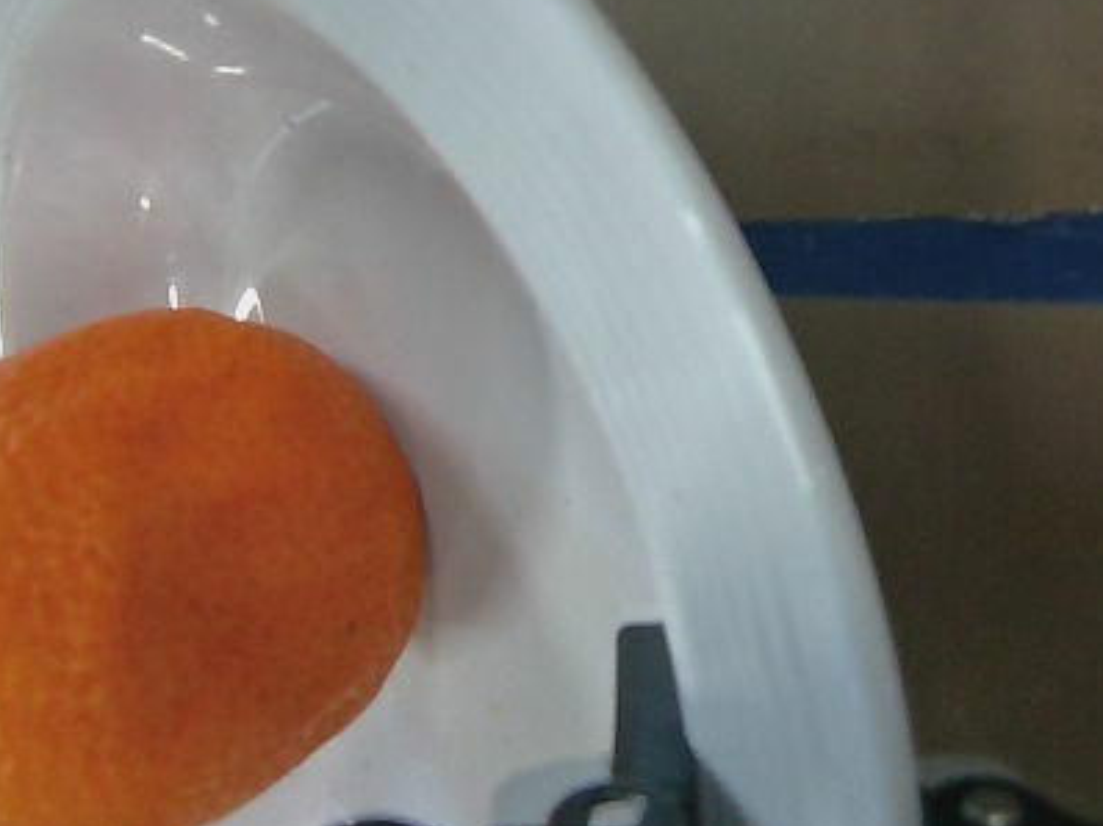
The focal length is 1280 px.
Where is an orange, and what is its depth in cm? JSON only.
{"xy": [139, 547], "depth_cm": 15.5}
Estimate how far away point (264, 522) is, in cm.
16.6
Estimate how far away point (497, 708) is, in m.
0.19
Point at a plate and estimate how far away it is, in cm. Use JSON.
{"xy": [236, 56], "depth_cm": 17.9}
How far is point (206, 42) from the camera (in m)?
0.18
